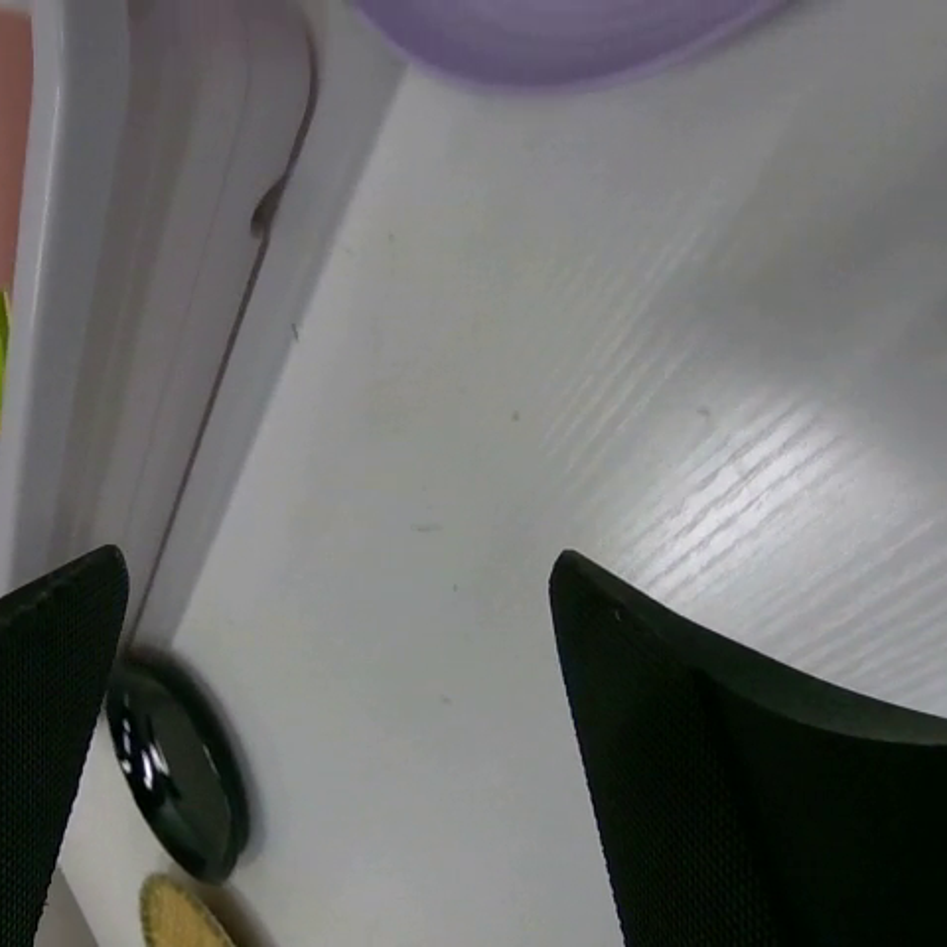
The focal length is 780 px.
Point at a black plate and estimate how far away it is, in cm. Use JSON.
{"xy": [176, 758], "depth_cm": 48.3}
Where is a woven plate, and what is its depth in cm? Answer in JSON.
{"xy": [176, 918], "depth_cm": 55.0}
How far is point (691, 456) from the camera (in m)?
0.210
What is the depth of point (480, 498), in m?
0.267
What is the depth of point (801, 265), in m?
0.180
